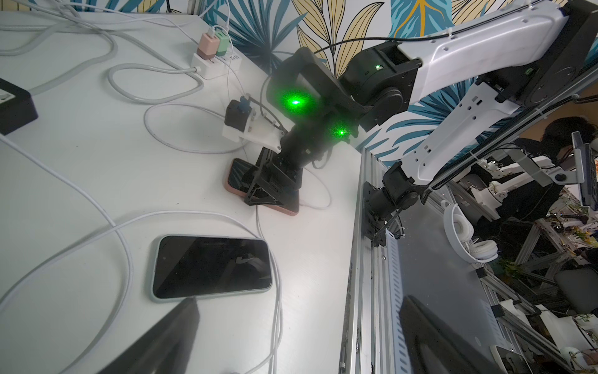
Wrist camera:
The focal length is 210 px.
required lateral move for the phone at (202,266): Left
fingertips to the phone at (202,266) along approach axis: 136 mm
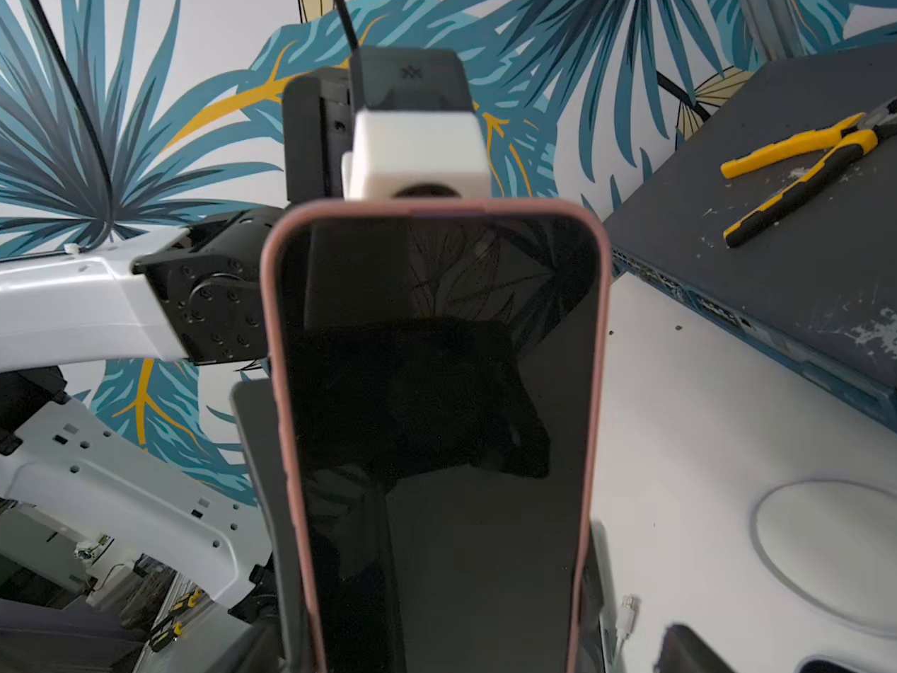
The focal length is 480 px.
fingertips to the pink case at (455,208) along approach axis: 36 mm
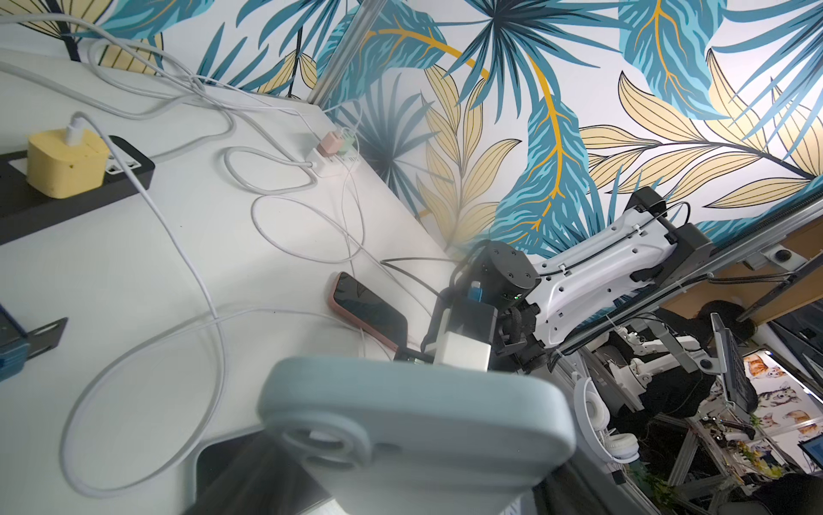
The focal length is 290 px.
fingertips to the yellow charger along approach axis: 175 mm
